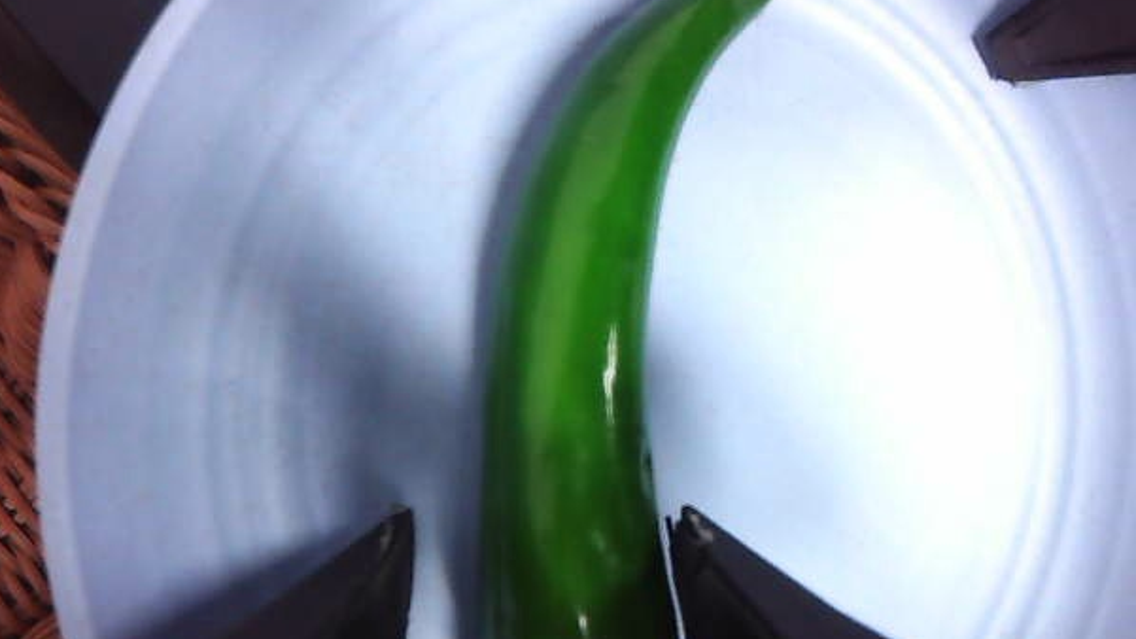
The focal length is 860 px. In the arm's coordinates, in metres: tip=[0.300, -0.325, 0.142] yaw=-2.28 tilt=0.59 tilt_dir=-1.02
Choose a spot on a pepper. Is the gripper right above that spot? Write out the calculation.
Pepper: at (579, 441)
Spot straight below the gripper: (552, 570)
Offset right in the image ≈ 0.004 m
Offset up in the image ≈ 0.019 m
Image right, in the arm's axes = (cos(yaw), sin(yaw)) = (cos(-2.28), sin(-2.28)) = (-0.651, -0.759)
Image up, in the arm's axes = (-sin(yaw), cos(yaw)) = (0.759, -0.651)
Move = offset right × image right + offset up × image up = 0.004 × (-0.651, -0.759) + 0.019 × (0.759, -0.651) = (0.012, -0.015) m
Goal = tip + move = (0.300, -0.325) + (0.012, -0.015) = (0.312, -0.340) m
Length of the move = √(0.012² + (-0.015)²) = 0.019 m
Lined up (within 0.02 m)? 0.019 < 0.02, so yes
